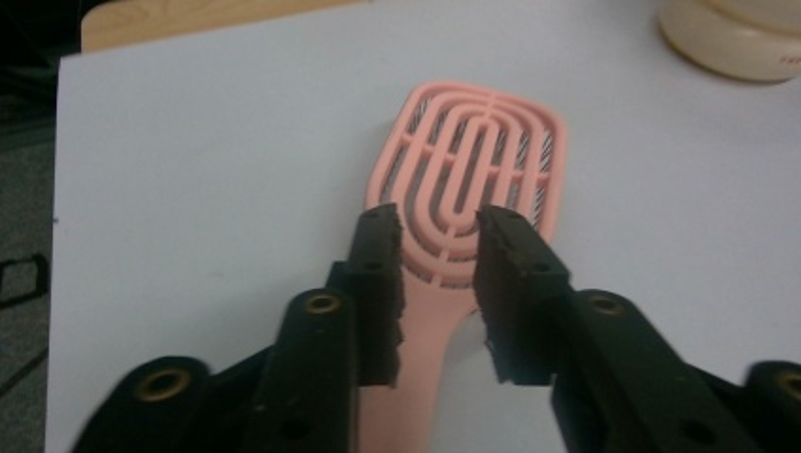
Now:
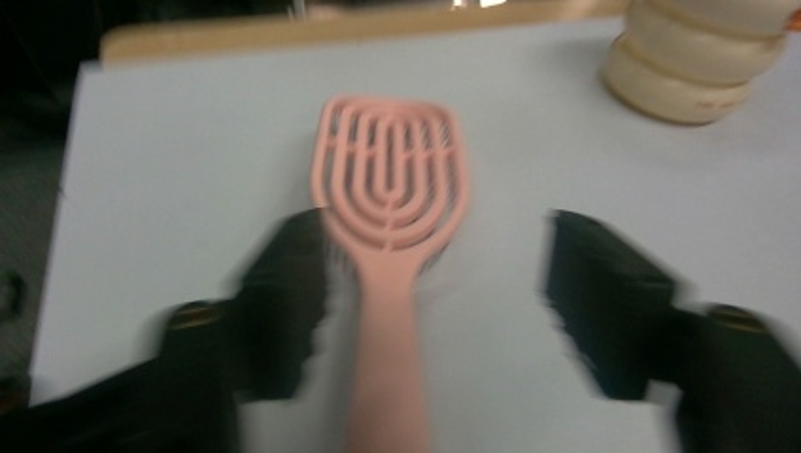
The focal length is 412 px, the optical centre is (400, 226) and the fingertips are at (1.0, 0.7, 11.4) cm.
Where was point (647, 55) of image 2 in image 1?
[717, 2]
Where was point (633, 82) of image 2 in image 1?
[699, 35]
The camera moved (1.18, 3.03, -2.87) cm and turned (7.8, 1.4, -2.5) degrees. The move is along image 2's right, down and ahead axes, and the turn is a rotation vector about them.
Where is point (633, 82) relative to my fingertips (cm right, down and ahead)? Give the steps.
Same point in image 1: (699, 35)
Lens distortion: small
With the camera's turn undone = (699, 35) rotated by (-7.8, -1.4, 2.5) degrees = (676, 114)
Shift in x = 676 - 633 = 43 px
Pixels from centre = 676 - 400 = 276 px
Depth = (focal length × move right - pixels from centre × move ahead) / shift = (412 × 1.18 - 276 × (-2.87)) / 43 = (486.16 - (-792.12)) / 43 = 1278.28 / 43 = 29.7 cm
Right of the camera ≈ 17.0 cm
Down from the camera ≈ -10.6 cm
From the fingertips = (right, down, depth) - fingertips = (17.0, -10.6, 29.7) - (1.0, 0.7, 11.4) = (16.0, -11.3, 18.3) cm
If I closed now, would that point be between the fingertips? no
